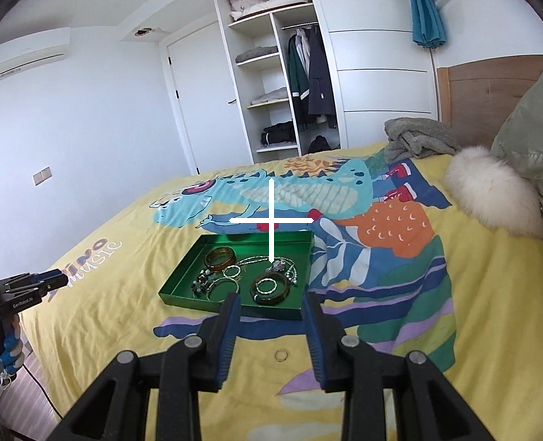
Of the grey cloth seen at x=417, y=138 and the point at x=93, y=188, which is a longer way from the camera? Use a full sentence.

When the grey cloth seen at x=417, y=138 and the point at x=93, y=188 are compared by camera distance, the farther is the point at x=93, y=188.

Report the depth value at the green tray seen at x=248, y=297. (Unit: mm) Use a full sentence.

The distance between the lens and the green tray seen at x=248, y=297 is 421 mm.

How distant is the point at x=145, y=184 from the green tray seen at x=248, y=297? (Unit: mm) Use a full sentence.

Between the green tray seen at x=248, y=297 and the point at x=145, y=184, the distance is 2224 mm.

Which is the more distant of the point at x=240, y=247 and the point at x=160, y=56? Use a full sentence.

Of the pair the point at x=240, y=247 and the point at x=160, y=56, the one farther out is the point at x=160, y=56.

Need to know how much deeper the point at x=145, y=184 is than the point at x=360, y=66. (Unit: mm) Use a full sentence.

How much farther the point at x=145, y=184 is than the point at x=360, y=66 from the camera: 965 mm.

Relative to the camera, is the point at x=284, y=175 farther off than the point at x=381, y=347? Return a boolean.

True

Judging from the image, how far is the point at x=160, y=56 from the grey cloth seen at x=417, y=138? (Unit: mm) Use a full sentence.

As the crow flies, the point at x=160, y=56 to the grey cloth seen at x=417, y=138 is 2901 mm.

